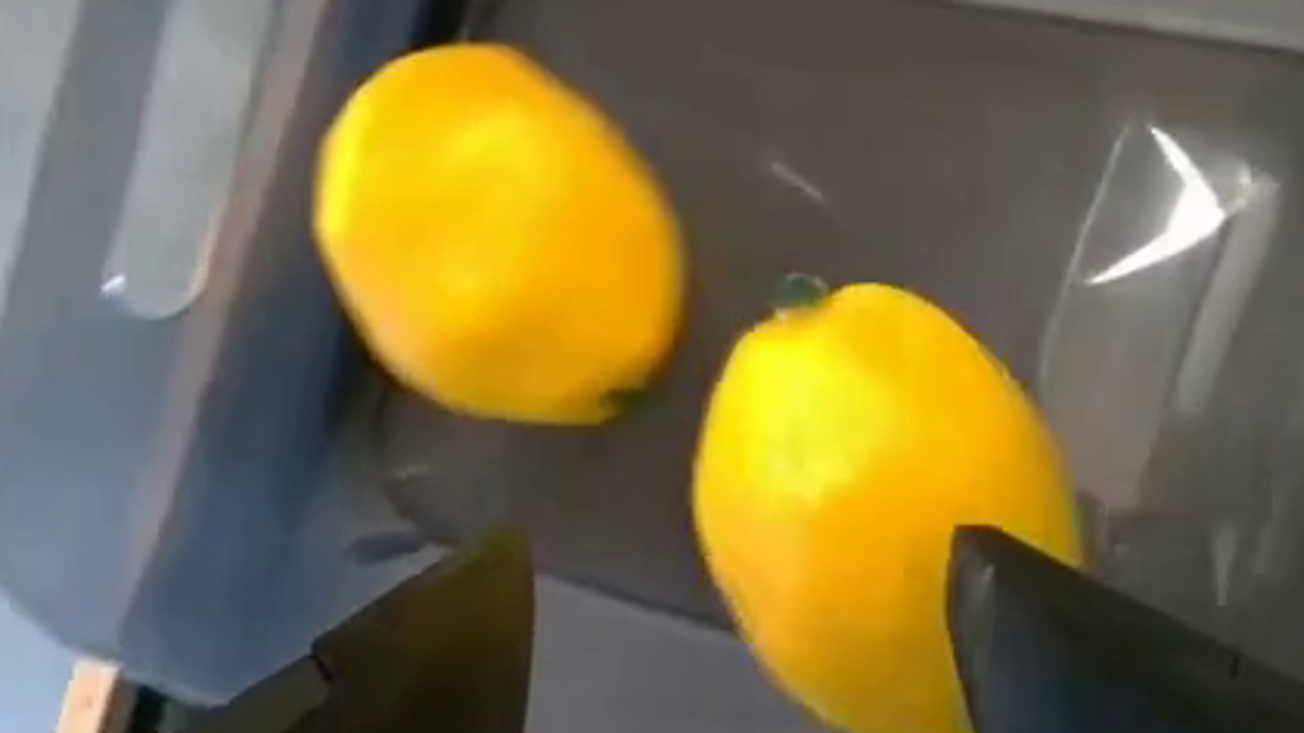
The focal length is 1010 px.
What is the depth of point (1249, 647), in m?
0.164
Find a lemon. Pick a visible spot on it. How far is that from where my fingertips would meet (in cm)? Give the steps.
Where the fingertips would meet: at (755, 579), depth ≈ 11.0 cm
Lemon: at (501, 243), depth ≈ 14.5 cm
Forward = object depth − fingertip depth = 14.5 − 11.0 = 3.5 cm
Right of the fingertips ≈ -3.3 cm
Down from the fingertips ≈ -4.2 cm
Straight-line distance = √(forward² + right² + down²) = √(3.5² + (-3.3)² + (-4.2)²) = 6.4 cm
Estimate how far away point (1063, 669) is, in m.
0.081
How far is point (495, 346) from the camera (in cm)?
15.1
